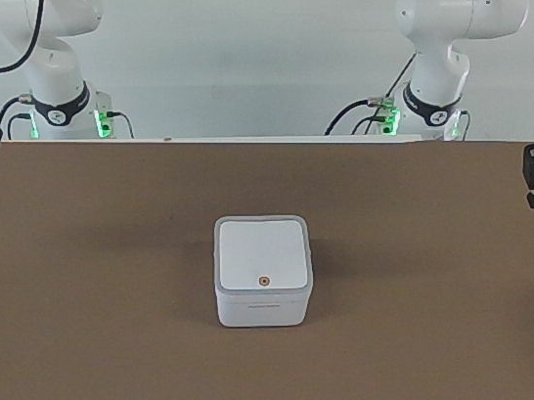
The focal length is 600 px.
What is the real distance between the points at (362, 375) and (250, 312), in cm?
20.3
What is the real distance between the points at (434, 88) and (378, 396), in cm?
68.0
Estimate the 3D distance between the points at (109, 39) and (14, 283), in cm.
98.1
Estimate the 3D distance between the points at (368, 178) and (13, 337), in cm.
72.4
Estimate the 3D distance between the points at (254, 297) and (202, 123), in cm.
124.6
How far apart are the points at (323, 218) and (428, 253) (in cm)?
20.3
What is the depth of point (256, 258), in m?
0.928
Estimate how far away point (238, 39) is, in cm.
176.7
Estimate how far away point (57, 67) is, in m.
1.205
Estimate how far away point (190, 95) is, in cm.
193.3
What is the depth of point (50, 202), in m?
1.142
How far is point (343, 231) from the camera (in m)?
1.118
